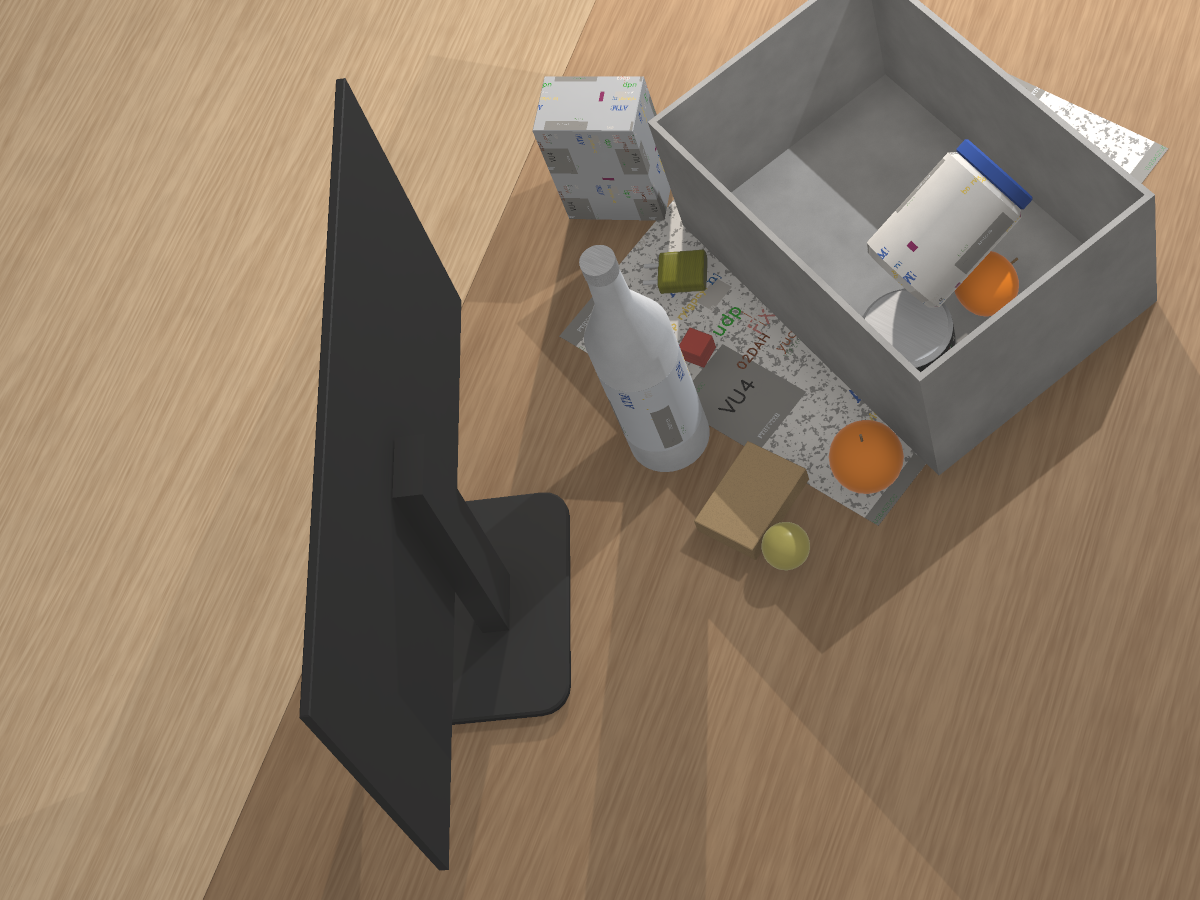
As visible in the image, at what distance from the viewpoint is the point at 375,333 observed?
1802 mm

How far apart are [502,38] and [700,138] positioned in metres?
1.360

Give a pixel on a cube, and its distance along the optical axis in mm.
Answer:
[697,347], 2094 mm

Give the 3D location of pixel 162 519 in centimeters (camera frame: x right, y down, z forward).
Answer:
(-60.9, 9.7, 312.5)

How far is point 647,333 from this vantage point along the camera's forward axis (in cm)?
189.4

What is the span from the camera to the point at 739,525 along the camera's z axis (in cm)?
199.9

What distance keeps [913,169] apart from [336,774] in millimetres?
792

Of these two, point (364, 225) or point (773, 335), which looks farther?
point (773, 335)

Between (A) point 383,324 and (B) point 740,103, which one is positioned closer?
(A) point 383,324

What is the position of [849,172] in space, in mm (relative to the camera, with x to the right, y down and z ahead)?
(242, -269, 2175)

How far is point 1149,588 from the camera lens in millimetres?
1908

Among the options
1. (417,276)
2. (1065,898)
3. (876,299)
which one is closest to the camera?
(1065,898)

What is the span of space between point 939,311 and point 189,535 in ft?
4.592

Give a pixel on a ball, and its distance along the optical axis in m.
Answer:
(785, 546), 1.959 m

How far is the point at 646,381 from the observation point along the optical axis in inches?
75.84

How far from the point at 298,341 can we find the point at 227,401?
13.3cm

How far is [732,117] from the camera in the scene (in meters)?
2.113

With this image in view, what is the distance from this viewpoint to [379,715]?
1.692m

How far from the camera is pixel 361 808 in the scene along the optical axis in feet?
6.482
